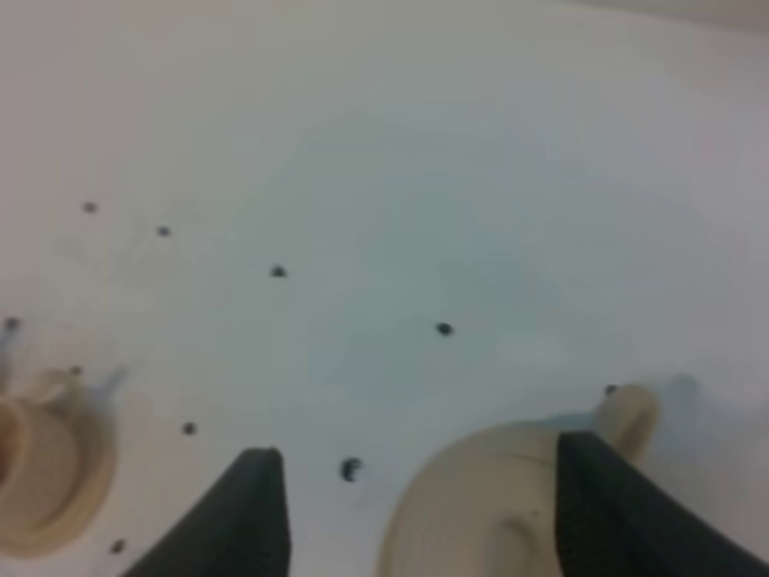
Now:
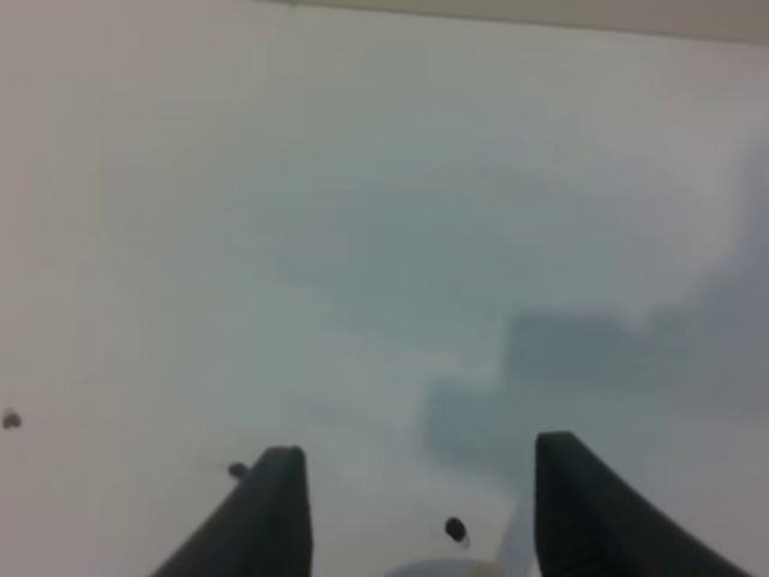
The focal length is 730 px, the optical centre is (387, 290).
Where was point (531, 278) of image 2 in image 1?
[716, 227]
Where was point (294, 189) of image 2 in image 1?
[525, 137]
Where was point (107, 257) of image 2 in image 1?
[371, 171]
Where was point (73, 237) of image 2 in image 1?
[347, 154]
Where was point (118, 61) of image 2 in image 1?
[399, 31]
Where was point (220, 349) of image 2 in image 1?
[448, 247]
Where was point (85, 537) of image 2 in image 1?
[329, 362]
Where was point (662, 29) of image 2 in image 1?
out of view
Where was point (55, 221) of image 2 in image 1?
[335, 141]
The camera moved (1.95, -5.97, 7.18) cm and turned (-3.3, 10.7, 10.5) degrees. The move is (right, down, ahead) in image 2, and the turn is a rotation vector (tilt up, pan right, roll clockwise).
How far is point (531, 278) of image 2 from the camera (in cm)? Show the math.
Match in image 1: (716, 227)
Lens distortion: small
Without the rotation = (716, 227) rotated by (3.3, -10.7, -10.5) degrees = (546, 146)
Shift in y = 146 − 278 = -132 px
Pixels from centre = 146 − 290 = -144 px
Depth = (focal length × move down − pixels from centre × move ahead) ÷ shift = (730 × (-5.97) − (-144) × 7.18) ÷ (-132) = (-4358.1 − (-1033.92)) ÷ (-132) = -3324.18 ÷ (-132) = 25.2 cm
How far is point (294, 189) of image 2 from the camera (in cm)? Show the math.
Match in image 1: (525, 137)
Lens distortion: small
Without the rotation = (525, 137) rotated by (3.3, -10.7, -10.5) degrees = (355, 85)
Shift in y = 85 − 189 = -104 px
Pixels from centre = 85 − 290 = -205 px
Depth = (focal length × move down − pixels from centre × move ahead) ÷ shift = (730 × (-5.97) − (-205) × 7.18) ÷ (-104) = (-4358.1 − (-1471.9)) ÷ (-104) = -2886.2 ÷ (-104) = 27.8 cm
